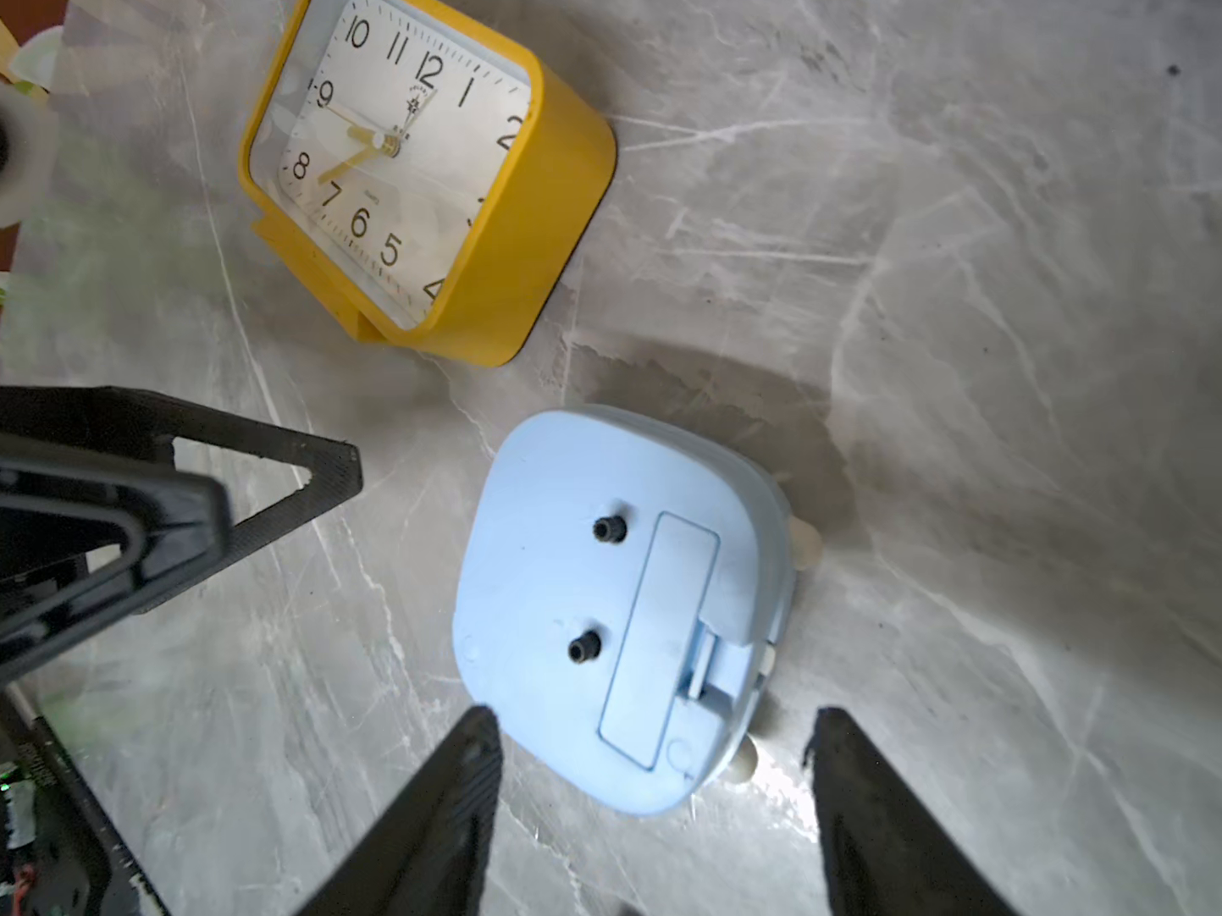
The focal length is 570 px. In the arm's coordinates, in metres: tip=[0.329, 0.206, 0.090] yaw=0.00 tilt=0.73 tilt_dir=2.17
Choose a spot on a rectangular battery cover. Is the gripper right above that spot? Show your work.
Rectangular battery cover: pixel (660, 628)
Where the gripper would land: (739, 667)
Gap right in the image ≈ -0.020 m
Gap up in the image ≈ 0.006 m
Image right, in the arm's axes = (cos(yaw), sin(yaw)) = (cos(0.00), sin(0.00)) = (1.000, 0.000)
Image up, in the arm's axes = (-sin(yaw), cos(yaw)) = (0.000, 1.000)
Move = gap right × image right + gap up × image up = -0.020 × (1.000, 0.000) + 0.006 × (0.000, 1.000) = (-0.020, 0.006) m
Target = tip + move = (0.329, 0.206) + (-0.020, 0.006) = (0.309, 0.212) m
Distance to move = √((-0.020)² + 0.006²) = 0.021 m
Lined up (within 0.02 m)? 0.021 ≥ 0.02, so no
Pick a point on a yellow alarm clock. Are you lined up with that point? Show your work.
Yellow alarm clock: pixel (414, 162)
Where the gripper would land: (739, 667)
Gap right in the image ≈ -0.124 m
Gap up in the image ≈ 0.148 m
Image right, in the arm's axes = (cos(yaw), sin(yaw)) = (cos(0.00), sin(0.00)) = (1.000, 0.000)
Image up, in the arm's axes = (-sin(yaw), cos(yaw)) = (0.000, 1.000)
Move = gap right × image right + gap up × image up = -0.124 × (1.000, 0.000) + 0.148 × (0.000, 1.000) = (-0.124, 0.148) m
Target = tip + move = (0.329, 0.206) + (-0.124, 0.148) = (0.205, 0.354) m
Distance to move = √((-0.124)² + 0.148²) = 0.193 m
Lined up (within 0.02 m)? 0.193 ≥ 0.02, so no
